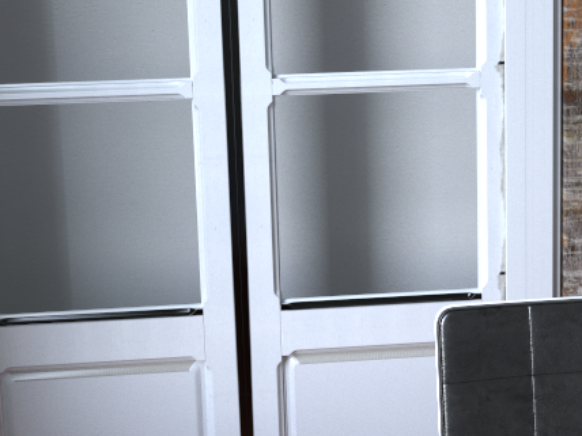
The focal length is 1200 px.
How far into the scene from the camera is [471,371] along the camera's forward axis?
6.04 feet

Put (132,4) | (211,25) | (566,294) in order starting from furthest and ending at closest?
(132,4), (566,294), (211,25)

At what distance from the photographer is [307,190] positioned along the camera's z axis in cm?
273

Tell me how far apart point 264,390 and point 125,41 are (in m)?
0.80

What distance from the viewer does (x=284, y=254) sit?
2769 mm

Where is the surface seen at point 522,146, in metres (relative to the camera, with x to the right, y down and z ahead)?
(0.45, -0.14, 2.32)

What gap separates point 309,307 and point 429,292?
0.24 metres

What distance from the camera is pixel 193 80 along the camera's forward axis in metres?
2.29

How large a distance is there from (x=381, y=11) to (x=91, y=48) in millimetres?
629

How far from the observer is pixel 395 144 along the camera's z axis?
2.70 meters

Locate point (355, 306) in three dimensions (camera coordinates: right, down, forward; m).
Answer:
(0.13, 0.17, 2.43)

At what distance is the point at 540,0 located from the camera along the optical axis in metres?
2.24

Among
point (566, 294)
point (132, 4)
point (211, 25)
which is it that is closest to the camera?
point (211, 25)

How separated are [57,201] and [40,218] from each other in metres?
0.05

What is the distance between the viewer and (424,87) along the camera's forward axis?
2.31 meters

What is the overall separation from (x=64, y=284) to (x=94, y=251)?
0.10 meters

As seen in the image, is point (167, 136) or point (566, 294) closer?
point (566, 294)

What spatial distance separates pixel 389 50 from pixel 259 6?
47 centimetres

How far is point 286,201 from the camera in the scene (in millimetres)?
2734

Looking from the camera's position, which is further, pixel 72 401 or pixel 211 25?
pixel 72 401

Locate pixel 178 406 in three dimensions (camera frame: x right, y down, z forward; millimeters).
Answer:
(-217, 368, 2497)

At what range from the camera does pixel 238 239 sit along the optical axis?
2385 mm

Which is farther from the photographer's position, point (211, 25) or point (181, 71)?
point (181, 71)
